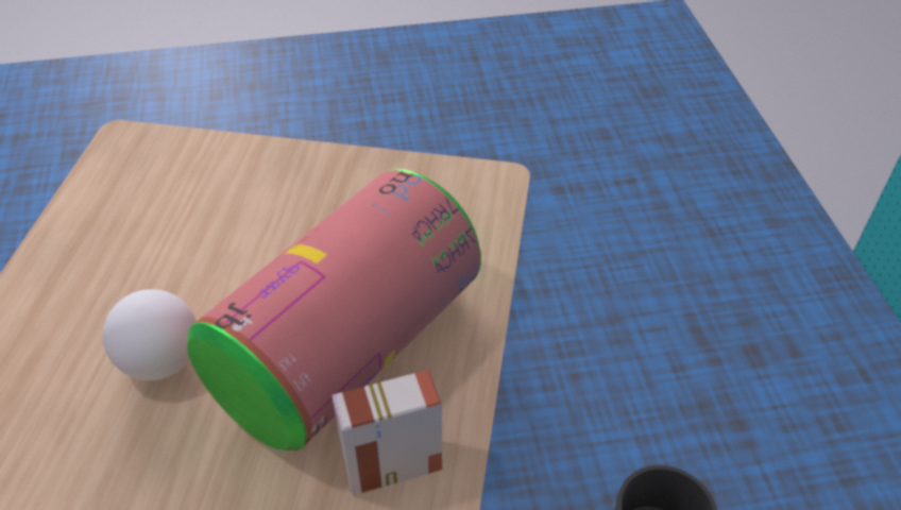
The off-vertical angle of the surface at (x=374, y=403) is 90 degrees.
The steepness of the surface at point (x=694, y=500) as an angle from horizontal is 88 degrees.
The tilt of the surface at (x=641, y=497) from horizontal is 87 degrees.
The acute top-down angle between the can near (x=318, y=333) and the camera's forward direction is 38 degrees.
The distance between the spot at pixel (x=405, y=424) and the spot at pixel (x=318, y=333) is 2 inches.
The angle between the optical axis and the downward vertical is 43 degrees.
